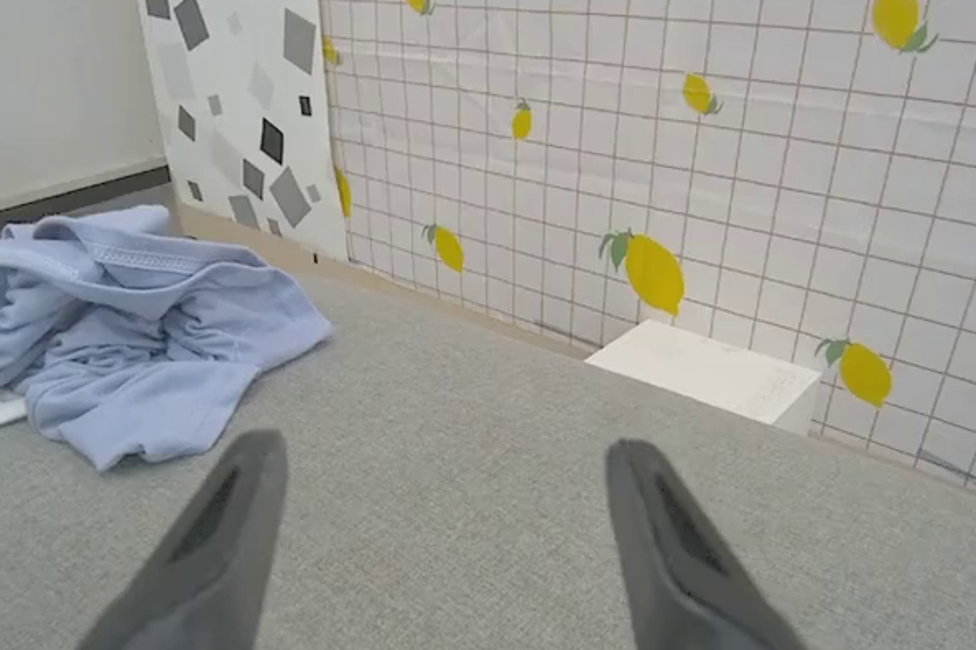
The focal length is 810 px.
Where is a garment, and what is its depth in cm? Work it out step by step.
Position in the image: (127, 318)
Opposite edges: (61, 440), (148, 206)
Apparent size = sqrt((148 - 61)**2 + (440 - 206)**2) = 250 px
Real size ~ 13.6 cm
Depth = focal length * real size / apparent size = 810 * 13.6 / 250 = 44.1 cm
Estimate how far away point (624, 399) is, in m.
0.46
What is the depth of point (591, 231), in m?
1.03
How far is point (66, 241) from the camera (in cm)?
43.0
